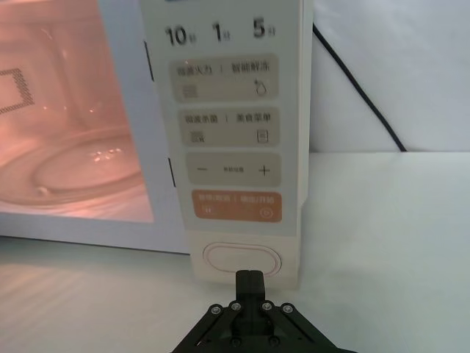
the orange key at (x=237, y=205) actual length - 5.9 centimetres
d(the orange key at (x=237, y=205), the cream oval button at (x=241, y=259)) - 4.6 centimetres
